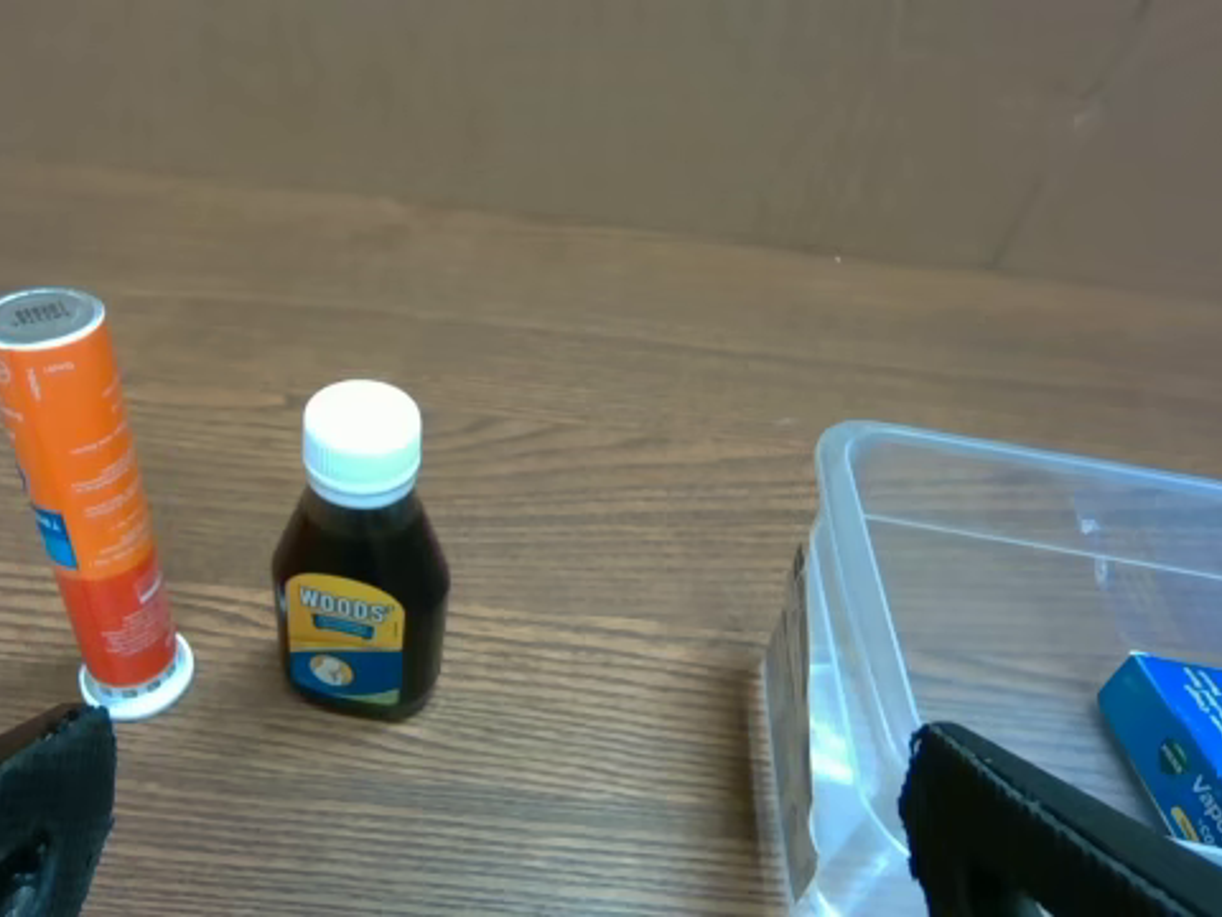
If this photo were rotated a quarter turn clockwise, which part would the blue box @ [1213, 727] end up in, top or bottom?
Bottom
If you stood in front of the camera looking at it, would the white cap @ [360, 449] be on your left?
No
